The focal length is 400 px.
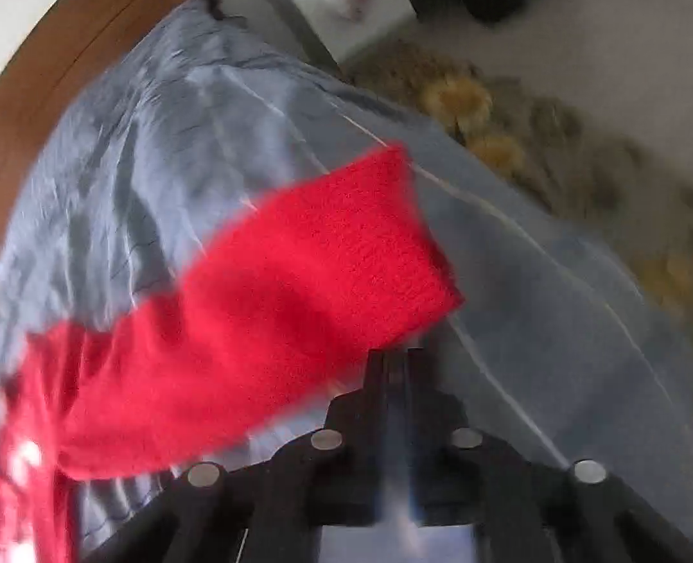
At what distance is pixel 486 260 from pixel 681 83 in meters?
1.01

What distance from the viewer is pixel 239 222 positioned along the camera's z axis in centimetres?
21.9

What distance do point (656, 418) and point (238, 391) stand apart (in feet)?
0.52

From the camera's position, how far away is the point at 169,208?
28.7cm

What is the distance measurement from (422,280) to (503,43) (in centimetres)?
124.7

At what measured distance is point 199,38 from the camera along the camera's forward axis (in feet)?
3.12

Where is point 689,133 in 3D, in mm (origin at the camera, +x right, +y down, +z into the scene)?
(726, -310, 563)

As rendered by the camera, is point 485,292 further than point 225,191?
No

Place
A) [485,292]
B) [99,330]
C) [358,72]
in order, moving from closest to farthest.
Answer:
[485,292]
[99,330]
[358,72]

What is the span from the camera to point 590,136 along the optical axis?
2.304ft

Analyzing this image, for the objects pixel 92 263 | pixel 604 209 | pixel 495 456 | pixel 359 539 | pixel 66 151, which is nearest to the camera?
pixel 495 456

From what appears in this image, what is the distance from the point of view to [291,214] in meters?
0.20

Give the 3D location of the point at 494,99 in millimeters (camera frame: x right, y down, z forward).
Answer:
(383, -480, 910)

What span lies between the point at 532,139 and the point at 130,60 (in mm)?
1350

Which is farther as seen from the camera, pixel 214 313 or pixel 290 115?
pixel 290 115

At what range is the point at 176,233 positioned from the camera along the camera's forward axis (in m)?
0.26

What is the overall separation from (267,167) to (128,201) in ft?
0.81

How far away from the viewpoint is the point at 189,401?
0.18m

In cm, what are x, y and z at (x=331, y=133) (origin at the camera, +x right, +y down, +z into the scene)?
(-1.1, -9.5, 24.3)

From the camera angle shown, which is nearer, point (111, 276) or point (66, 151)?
point (111, 276)

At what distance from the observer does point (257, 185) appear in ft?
0.77

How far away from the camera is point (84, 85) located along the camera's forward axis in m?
1.23

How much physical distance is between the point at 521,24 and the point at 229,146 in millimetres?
1256
